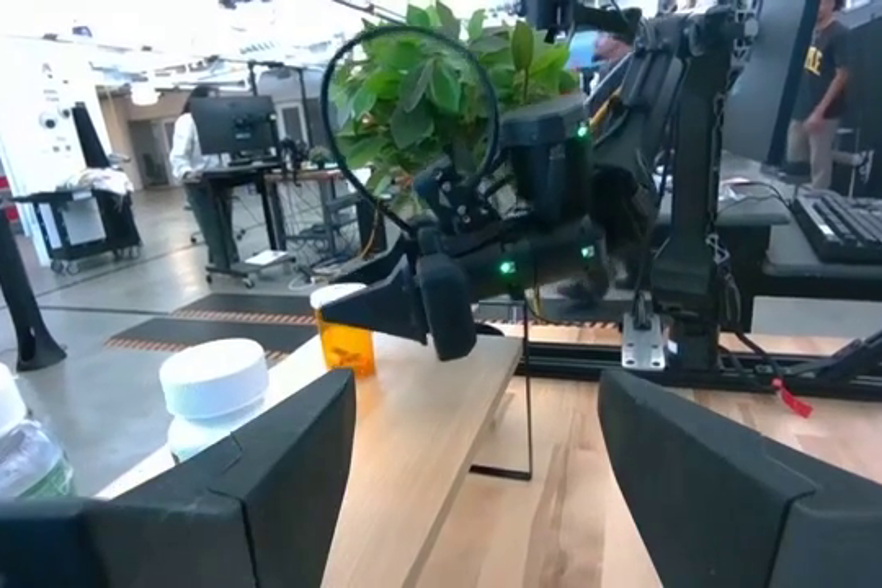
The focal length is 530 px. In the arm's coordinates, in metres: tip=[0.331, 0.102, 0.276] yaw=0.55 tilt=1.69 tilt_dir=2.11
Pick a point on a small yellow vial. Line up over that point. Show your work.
Small yellow vial: pixel (348, 348)
Spot straight below the gripper: below the picture
Error right in the picture ≈ -0.085 m
Error up in the picture ≈ 0.305 m
Picture right, in the arm's axes = (cos(yaw), sin(yaw)) = (cos(0.55), sin(0.55)) = (0.853, 0.523)
Picture up, in the arm's axes = (-sin(yaw), cos(yaw)) = (-0.523, 0.853)
Move = error right × picture right + error up × picture up = -0.085 × (0.853, 0.523) + 0.305 × (-0.523, 0.853) = (-0.232, 0.216) m
Target = tip + move = (0.331, 0.102) + (-0.232, 0.216) = (0.099, 0.318) m
Distance to move = √((-0.232)² + 0.216²) = 0.317 m
Already lined up (within 0.02 m)? 0.317 ≥ 0.02, so no
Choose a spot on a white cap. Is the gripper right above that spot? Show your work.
White cap: pixel (214, 376)
Spot straight below the gripper: below the picture
Error right in the picture ≈ -0.102 m
Error up in the picture ≈ 0.101 m
Picture right, in the arm's axes = (cos(yaw), sin(yaw)) = (cos(0.55), sin(0.55)) = (0.853, 0.523)
Picture up, in the arm's axes = (-sin(yaw), cos(yaw)) = (-0.523, 0.853)
Move = error right × picture right + error up × picture up = -0.102 × (0.853, 0.523) + 0.101 × (-0.523, 0.853) = (-0.140, 0.033) m
Target = tip + move = (0.331, 0.102) + (-0.140, 0.033) = (0.191, 0.135) m
Distance to move = √((-0.140)² + 0.033²) = 0.144 m
Lined up (within 0.02 m)? 0.144 ≥ 0.02, so no
